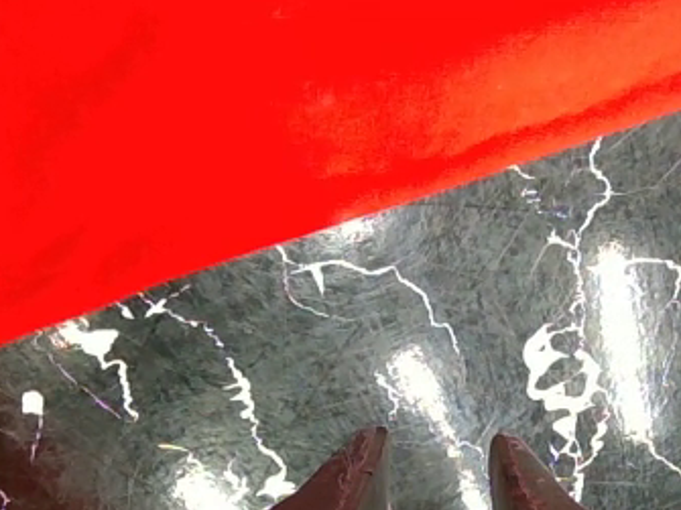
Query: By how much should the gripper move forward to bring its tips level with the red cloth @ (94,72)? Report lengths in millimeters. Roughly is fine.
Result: About 47 mm.
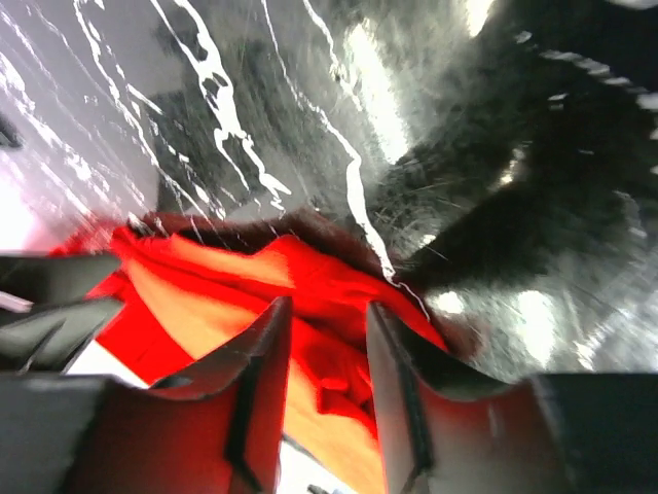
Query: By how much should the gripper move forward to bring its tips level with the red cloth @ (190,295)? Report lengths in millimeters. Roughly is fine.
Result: About 41 mm.
